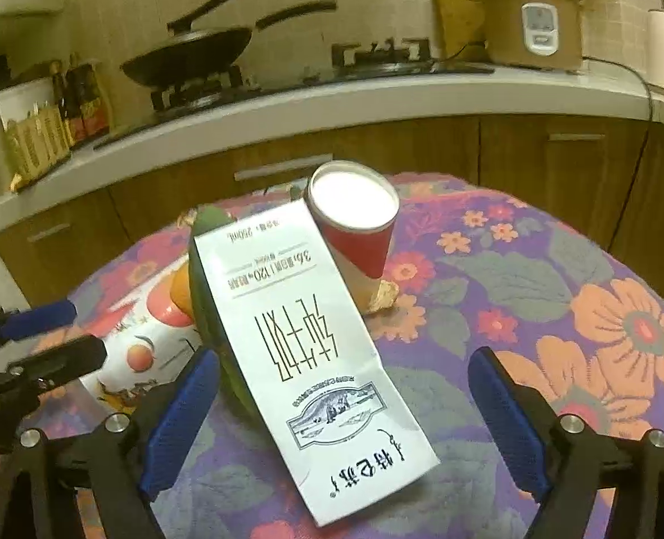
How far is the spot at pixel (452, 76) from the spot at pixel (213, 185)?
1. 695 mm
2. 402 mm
2. 402 mm
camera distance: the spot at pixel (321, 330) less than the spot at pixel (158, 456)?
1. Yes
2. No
2. No
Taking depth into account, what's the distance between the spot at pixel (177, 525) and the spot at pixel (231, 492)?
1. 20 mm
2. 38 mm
2. 38 mm
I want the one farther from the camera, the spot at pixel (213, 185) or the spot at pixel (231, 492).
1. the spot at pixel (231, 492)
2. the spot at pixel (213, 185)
2. the spot at pixel (213, 185)
